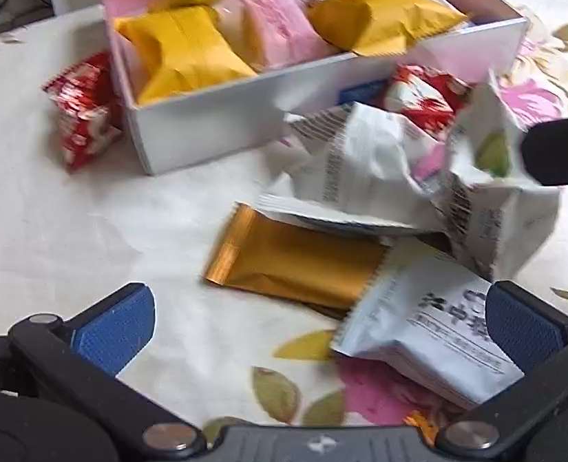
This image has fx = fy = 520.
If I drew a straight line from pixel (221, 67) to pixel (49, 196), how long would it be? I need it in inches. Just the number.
4.7
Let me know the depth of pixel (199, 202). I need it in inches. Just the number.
10.1
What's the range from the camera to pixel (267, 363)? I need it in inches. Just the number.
8.1
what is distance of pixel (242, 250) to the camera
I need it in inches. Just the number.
9.2
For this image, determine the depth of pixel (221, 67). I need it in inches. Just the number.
10.6
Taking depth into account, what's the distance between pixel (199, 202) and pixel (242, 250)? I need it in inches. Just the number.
1.6
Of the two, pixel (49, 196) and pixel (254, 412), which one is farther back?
pixel (49, 196)
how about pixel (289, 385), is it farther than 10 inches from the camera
no
